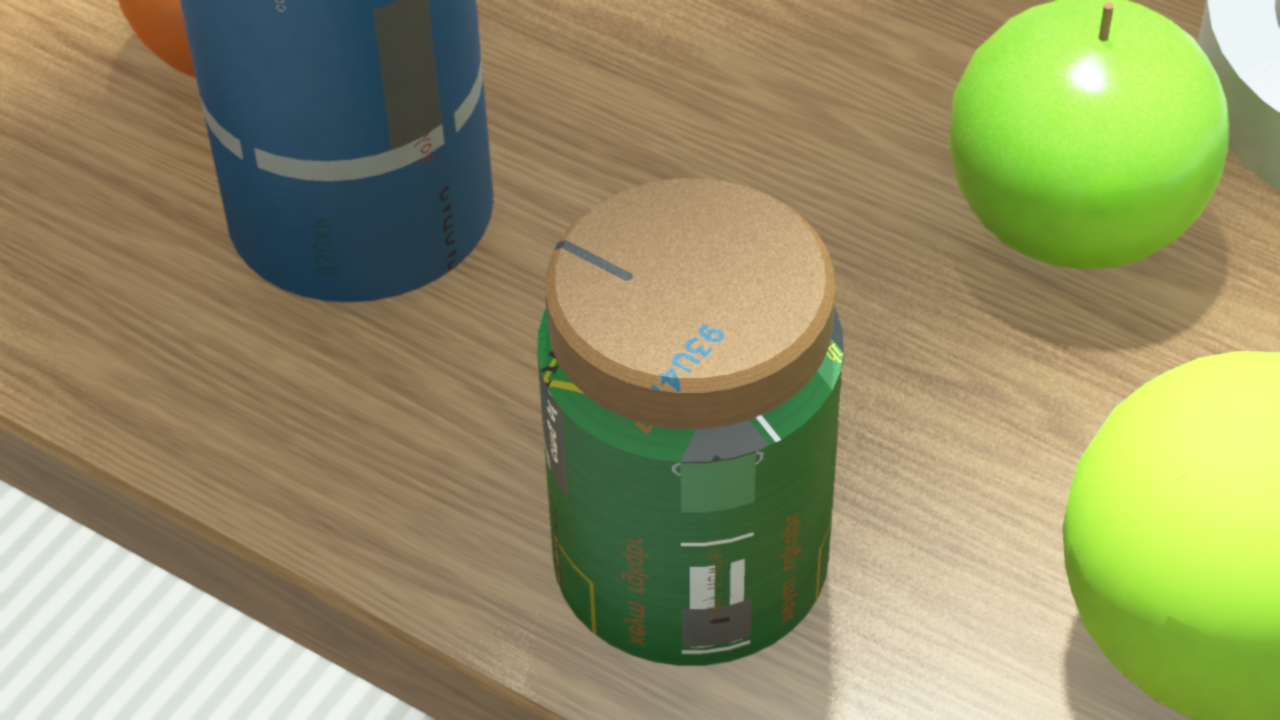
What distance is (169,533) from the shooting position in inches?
22.64

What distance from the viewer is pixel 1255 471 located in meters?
0.480

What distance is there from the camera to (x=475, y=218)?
0.607 meters

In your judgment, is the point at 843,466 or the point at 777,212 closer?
the point at 777,212

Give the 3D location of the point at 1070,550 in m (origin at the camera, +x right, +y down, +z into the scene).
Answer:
(0.089, 0.040, 0.509)

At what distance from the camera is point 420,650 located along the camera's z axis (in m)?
0.544

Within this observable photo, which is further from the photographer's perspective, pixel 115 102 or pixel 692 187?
pixel 115 102

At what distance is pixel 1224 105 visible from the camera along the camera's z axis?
58.7cm

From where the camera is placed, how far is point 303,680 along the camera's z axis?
1.554 meters

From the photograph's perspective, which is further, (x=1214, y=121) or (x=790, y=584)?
(x=1214, y=121)

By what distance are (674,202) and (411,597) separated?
0.388ft

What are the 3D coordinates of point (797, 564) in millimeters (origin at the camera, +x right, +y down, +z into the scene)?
(33, 43, 518)

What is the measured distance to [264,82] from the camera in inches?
21.58

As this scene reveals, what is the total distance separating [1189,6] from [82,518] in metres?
0.328

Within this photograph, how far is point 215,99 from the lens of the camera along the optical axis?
0.566 m

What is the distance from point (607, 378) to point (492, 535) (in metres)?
0.104

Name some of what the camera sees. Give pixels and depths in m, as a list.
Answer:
- jar (690, 419): 0.470 m

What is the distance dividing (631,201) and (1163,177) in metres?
0.146
